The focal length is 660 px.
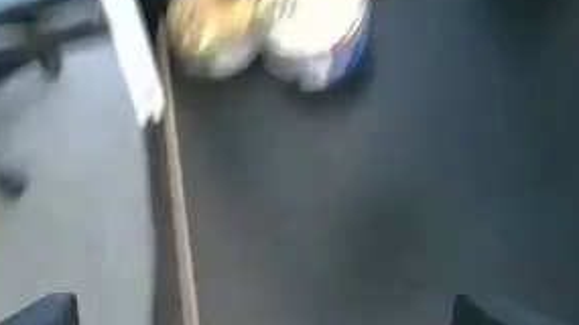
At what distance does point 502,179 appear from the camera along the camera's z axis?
0.481m

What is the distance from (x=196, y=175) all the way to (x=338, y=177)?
0.113 metres

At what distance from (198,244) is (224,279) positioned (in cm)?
3.7

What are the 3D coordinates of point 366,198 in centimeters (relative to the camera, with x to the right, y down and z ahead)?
(5.5, 2.7, 49.2)

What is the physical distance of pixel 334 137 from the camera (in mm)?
525

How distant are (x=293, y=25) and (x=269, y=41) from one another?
0.022 m

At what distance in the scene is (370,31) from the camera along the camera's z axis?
0.574 m

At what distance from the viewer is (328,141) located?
0.524 meters

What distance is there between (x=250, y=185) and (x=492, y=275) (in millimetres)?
185

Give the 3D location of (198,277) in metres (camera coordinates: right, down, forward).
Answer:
(-0.068, 0.085, 0.480)

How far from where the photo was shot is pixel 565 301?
1.401ft

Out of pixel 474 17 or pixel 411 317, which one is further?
pixel 474 17

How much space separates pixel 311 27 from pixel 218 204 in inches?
6.03

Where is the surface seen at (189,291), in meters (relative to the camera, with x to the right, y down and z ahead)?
(-0.073, 0.094, 0.473)

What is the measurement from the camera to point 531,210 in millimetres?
465

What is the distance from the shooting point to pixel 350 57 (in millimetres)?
537

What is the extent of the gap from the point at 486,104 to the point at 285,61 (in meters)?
0.154

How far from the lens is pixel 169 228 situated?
0.502m

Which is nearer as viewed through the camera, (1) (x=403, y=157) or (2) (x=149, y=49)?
(1) (x=403, y=157)

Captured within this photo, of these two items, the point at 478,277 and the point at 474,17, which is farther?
the point at 474,17

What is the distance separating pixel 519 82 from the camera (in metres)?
0.520
